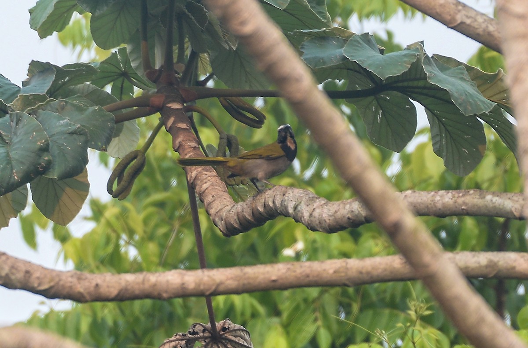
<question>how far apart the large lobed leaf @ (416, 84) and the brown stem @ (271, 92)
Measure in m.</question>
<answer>0.25 meters.</answer>
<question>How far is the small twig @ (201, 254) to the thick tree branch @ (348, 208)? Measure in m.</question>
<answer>0.40 meters.</answer>
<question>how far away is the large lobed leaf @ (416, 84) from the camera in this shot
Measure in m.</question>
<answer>1.63 meters.</answer>
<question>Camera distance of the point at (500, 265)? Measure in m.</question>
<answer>1.09 meters.</answer>
